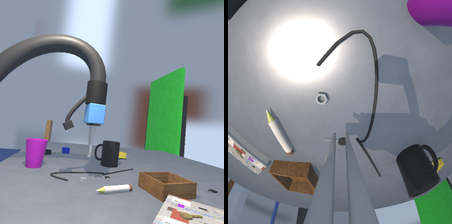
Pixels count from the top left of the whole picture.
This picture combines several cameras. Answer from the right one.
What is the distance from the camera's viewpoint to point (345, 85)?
0.497ft

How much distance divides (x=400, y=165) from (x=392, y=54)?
235 mm

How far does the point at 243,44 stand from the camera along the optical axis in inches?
4.27

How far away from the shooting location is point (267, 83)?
0.15 meters

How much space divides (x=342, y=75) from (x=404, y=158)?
221 millimetres

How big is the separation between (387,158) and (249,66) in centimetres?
35.0

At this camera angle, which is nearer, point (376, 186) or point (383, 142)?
point (383, 142)

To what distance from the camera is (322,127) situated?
0.611 ft

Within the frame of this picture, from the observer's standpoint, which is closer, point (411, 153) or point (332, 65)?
point (332, 65)

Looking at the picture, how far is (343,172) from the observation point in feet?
0.85

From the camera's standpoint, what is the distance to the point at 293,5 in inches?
3.53

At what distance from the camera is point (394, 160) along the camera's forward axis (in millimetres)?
240

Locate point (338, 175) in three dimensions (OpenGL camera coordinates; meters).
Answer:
(-0.003, -0.177, -0.269)

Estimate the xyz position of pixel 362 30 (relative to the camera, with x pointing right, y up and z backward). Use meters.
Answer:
(0.028, 0.103, -0.110)

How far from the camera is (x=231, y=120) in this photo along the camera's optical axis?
7.19 inches

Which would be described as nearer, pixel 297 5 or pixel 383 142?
pixel 297 5

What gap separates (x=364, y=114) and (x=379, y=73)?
0.222 ft
